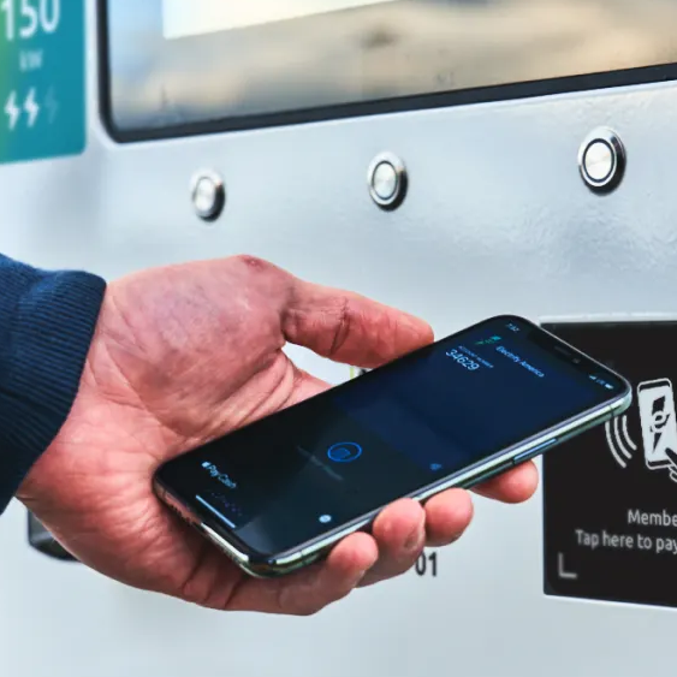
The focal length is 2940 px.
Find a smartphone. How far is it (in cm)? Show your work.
Location: (390, 441)
Edge pixels: (186, 518), (609, 367)
Apparent size = sqrt((609 - 186)**2 + (518 - 367)**2) = 449 px
Actual size ~ 13.9 cm
Depth = focal length * actual size / apparent size = 2940 * 13.9 / 449 = 91.0 cm
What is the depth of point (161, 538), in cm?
94.8
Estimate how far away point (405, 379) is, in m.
0.940
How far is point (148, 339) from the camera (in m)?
0.954
